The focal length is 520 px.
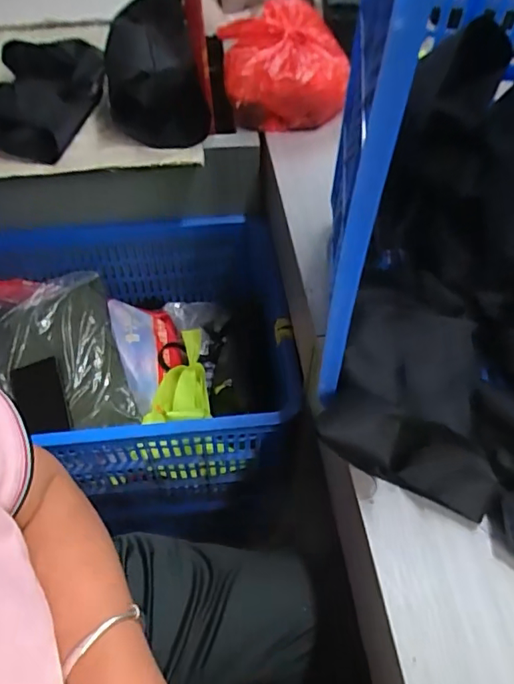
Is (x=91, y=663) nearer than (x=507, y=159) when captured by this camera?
Yes

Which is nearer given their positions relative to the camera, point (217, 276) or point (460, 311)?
point (460, 311)

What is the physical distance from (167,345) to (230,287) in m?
0.17

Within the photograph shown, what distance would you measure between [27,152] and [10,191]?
0.07m

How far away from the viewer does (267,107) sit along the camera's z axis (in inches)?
32.55

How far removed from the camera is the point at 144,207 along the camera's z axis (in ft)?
2.82

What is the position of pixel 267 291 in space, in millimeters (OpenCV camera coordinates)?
(21, -97, 1024)

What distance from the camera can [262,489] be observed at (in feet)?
2.79

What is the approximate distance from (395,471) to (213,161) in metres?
0.57

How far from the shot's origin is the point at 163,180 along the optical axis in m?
0.80

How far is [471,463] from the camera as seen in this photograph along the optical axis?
472mm

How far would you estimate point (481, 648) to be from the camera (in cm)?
42.6

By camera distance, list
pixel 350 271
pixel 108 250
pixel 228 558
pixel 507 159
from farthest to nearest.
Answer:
pixel 108 250 → pixel 228 558 → pixel 507 159 → pixel 350 271

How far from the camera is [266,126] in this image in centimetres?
83.0

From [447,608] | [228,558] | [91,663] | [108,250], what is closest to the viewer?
[91,663]

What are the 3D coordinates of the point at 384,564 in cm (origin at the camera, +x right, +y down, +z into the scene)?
(11.6, 20.4, 46.9)

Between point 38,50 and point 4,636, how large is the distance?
872 mm

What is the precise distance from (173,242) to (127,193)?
0.14m

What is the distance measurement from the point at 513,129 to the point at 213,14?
743mm

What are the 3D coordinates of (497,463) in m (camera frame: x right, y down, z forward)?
(0.218, 0.111, 0.472)

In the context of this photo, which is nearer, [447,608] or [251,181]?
[447,608]

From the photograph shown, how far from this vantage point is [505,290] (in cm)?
53.6

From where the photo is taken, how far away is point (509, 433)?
46.5 cm
